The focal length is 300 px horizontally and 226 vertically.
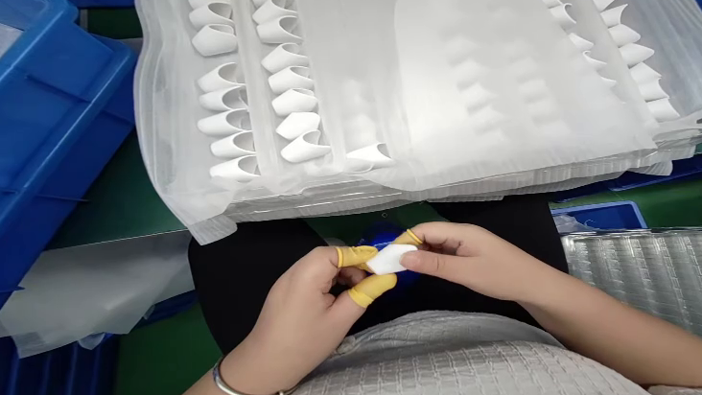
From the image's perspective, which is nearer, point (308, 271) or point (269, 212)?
point (308, 271)

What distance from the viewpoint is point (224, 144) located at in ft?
0.859

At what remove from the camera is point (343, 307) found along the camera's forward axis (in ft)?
0.720

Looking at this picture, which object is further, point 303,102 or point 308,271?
point 303,102

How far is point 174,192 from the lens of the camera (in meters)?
0.239

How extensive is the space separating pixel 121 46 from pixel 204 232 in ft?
0.883

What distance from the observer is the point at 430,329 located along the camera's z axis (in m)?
0.307

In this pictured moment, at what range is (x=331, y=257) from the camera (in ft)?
0.709

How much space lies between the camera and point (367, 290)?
225mm

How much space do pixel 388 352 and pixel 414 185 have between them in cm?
20.7

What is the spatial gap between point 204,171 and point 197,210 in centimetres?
4.5

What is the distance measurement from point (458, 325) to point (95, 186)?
0.461 meters

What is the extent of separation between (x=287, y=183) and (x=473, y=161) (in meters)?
0.138

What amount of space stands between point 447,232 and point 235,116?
0.727 ft

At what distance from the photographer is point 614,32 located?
9.55 inches

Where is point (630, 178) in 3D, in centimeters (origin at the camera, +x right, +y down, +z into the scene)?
(79.0, -7.1, 71.9)

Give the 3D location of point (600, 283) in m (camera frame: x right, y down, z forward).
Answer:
(0.450, 0.208, 0.470)

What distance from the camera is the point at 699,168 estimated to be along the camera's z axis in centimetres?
52.3

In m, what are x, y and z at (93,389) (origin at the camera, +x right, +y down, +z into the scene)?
(-0.761, 0.772, 1.074)

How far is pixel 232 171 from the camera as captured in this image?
25.1 cm
